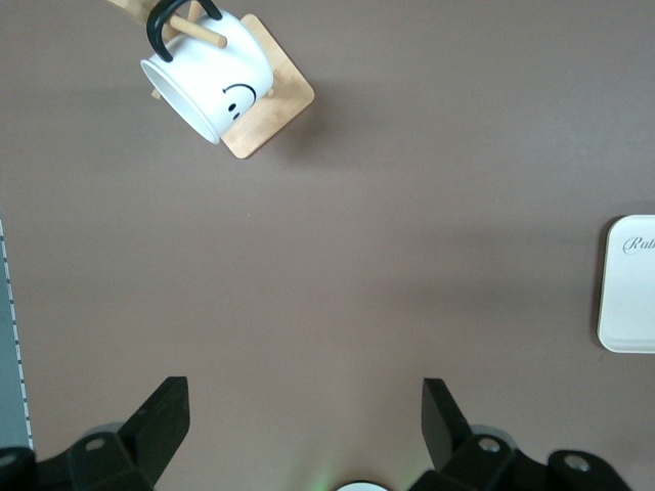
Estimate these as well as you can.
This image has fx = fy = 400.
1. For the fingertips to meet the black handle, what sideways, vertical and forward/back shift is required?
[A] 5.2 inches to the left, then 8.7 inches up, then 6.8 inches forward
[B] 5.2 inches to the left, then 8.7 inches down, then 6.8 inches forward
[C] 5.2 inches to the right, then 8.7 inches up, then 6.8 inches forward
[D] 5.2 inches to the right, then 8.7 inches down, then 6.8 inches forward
A
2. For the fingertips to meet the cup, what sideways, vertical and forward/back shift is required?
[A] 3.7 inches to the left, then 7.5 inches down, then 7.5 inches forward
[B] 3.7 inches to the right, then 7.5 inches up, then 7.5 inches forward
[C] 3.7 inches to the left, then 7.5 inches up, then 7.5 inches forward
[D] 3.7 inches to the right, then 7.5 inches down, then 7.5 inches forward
C
